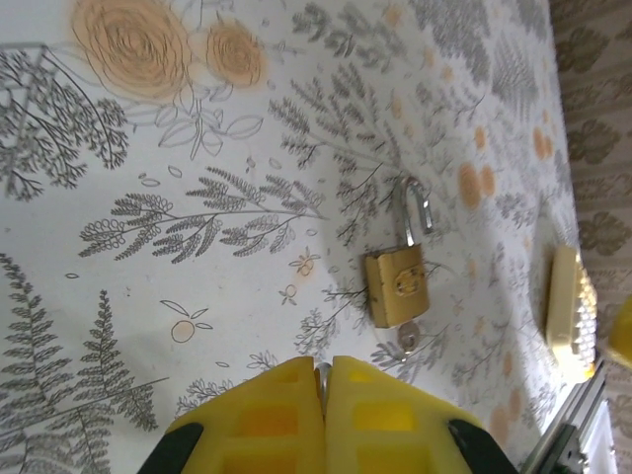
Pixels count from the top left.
**Along the camera's viewing axis, how much farther is the spot at (x=496, y=36) than the spot at (x=61, y=412)?
a: 0.51 meters
b: 0.28 meters**
b

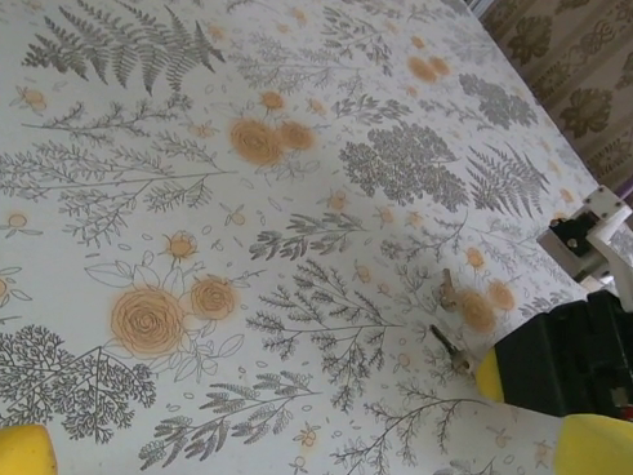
**Along the camera's viewing axis, how much farther is the spot at (x=34, y=412) than the spot at (x=12, y=442)?
a: 0.22 meters
b: 0.09 meters
c: 0.14 meters**
c

